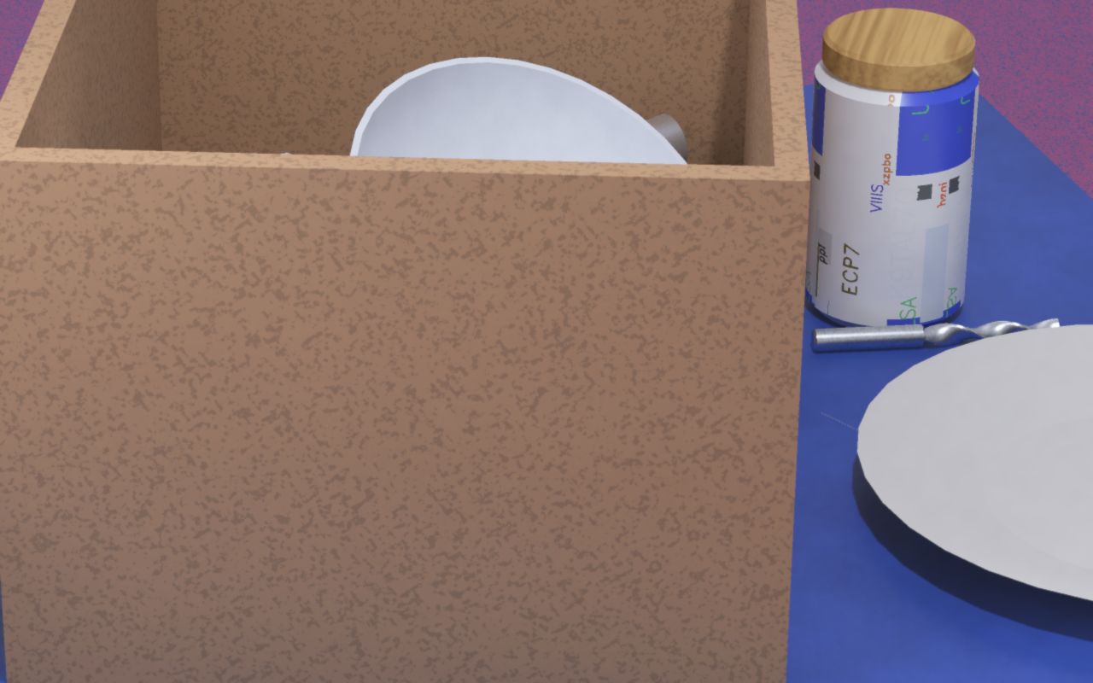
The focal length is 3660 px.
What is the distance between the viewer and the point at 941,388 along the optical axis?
1.613m

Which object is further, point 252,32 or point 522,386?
point 252,32

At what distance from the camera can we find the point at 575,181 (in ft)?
4.309

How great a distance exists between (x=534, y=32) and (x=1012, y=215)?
27.7 cm

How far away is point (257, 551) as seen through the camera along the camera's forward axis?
138.5 cm

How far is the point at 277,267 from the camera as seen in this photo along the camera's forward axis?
1333 mm

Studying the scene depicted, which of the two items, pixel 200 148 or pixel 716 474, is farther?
pixel 200 148

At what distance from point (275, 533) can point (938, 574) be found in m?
0.289

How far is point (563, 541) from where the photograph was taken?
4.524ft

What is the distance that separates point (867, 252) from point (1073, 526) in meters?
0.204

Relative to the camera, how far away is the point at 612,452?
1.361 m

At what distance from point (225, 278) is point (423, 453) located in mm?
100

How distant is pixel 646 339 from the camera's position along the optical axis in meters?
1.340

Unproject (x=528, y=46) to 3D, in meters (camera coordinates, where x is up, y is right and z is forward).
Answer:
(0.137, -0.009, 1.707)

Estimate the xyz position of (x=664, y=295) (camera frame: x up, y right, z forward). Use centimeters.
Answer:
(1.7, 4.3, 133.2)

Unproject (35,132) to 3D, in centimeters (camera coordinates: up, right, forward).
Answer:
(7.8, -19.1, 137.3)

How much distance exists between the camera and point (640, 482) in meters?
1.367

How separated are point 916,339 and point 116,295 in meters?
0.473

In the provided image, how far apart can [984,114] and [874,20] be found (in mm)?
268

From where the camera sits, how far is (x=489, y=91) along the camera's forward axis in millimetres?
1607

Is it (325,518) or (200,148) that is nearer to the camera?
(325,518)
